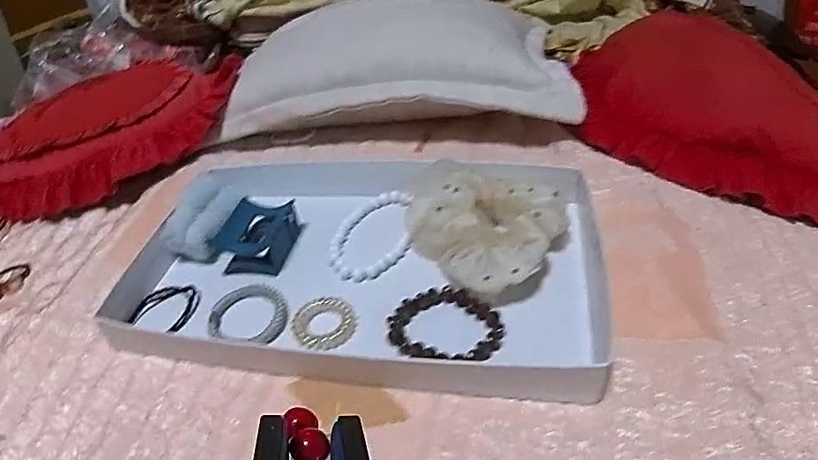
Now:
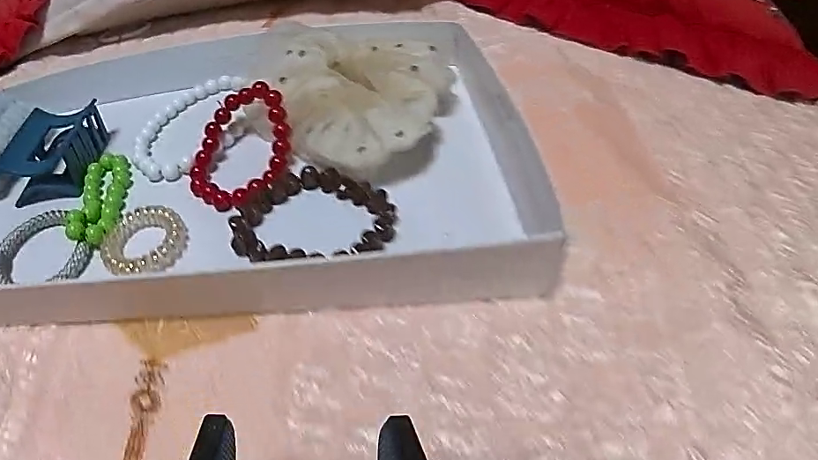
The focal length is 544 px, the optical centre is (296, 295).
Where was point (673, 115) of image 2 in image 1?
[742, 258]
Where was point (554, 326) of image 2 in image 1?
[611, 437]
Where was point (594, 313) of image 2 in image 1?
[641, 429]
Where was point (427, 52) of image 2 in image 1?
[551, 197]
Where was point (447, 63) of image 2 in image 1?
[565, 205]
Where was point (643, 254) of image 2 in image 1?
[688, 385]
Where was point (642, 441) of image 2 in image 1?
out of view
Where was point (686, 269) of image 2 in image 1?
[719, 398]
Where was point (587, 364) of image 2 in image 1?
out of view
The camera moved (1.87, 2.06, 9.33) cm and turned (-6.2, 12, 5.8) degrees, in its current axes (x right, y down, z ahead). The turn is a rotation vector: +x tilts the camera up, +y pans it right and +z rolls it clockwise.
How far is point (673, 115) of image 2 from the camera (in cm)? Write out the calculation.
Same point in image 1: (742, 258)
Lens distortion: too large to triangulate
Depth: about 27.5 cm
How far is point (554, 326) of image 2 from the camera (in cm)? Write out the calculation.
Same point in image 1: (611, 437)
Lens distortion: too large to triangulate
Depth: about 19.2 cm
